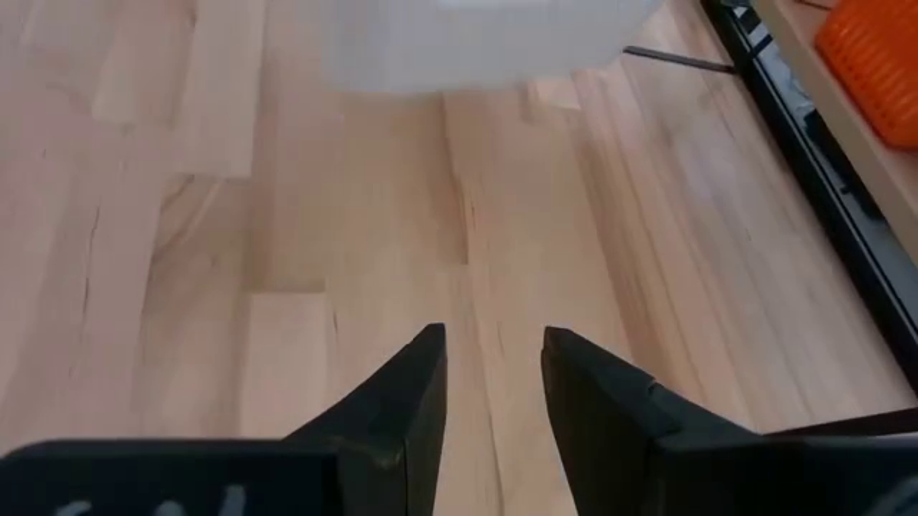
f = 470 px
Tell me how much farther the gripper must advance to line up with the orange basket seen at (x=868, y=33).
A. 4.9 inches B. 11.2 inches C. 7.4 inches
C. 7.4 inches

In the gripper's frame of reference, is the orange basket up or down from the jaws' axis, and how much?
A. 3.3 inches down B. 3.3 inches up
B. 3.3 inches up

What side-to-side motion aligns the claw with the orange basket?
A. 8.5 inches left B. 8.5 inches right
B. 8.5 inches right

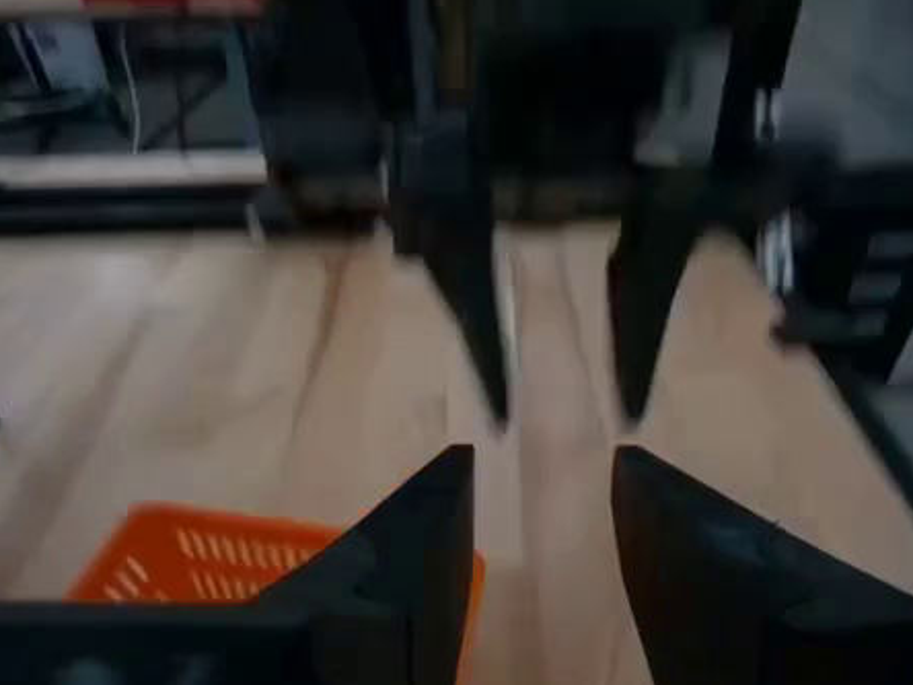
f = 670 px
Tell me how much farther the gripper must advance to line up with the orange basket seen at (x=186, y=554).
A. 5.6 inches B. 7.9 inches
A. 5.6 inches

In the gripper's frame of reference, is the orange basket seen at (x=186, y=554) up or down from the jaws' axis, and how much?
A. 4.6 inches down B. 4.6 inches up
A. 4.6 inches down

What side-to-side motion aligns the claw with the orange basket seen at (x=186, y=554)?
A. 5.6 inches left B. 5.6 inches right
A. 5.6 inches left

